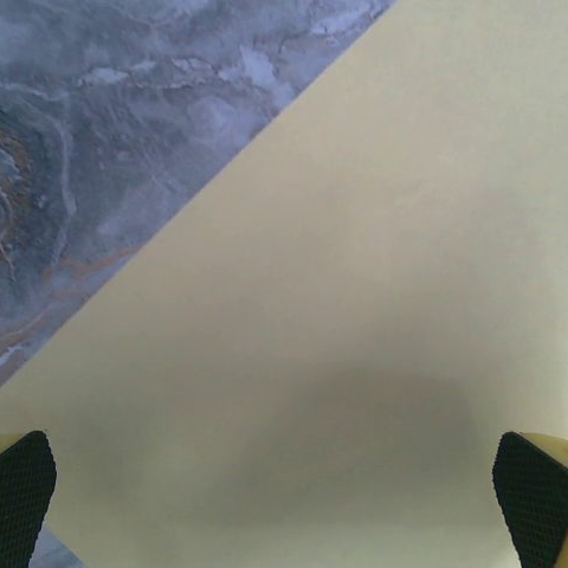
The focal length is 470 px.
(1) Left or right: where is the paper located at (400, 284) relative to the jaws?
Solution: Right, no doubt.
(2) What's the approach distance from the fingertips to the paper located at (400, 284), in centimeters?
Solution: 2.2 centimeters forward.
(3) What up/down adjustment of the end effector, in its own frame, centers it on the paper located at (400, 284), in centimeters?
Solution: The gripper should go 2.9 centimeters up.
